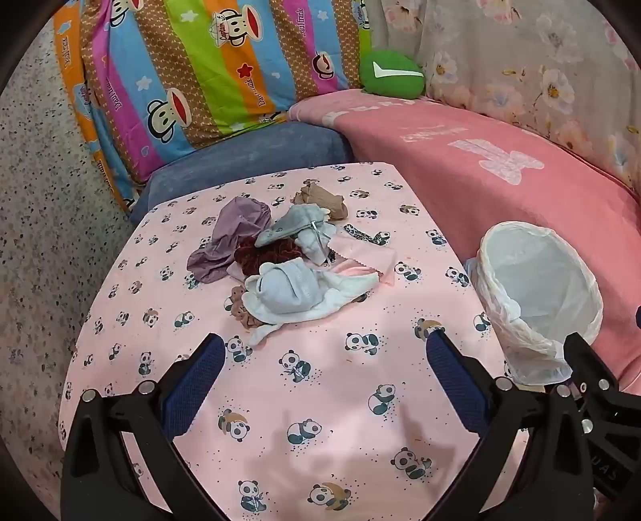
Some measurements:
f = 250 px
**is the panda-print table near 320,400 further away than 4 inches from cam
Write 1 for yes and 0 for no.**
1

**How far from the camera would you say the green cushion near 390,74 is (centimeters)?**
Approx. 95.5 centimeters.

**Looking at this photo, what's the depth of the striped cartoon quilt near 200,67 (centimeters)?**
Approx. 62.2 centimeters.

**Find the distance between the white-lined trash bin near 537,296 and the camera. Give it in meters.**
Approx. 0.358 meters.

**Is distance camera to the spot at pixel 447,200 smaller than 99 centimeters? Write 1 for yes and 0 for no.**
1

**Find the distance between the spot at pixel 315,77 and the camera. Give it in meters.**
Approx. 0.925 meters.

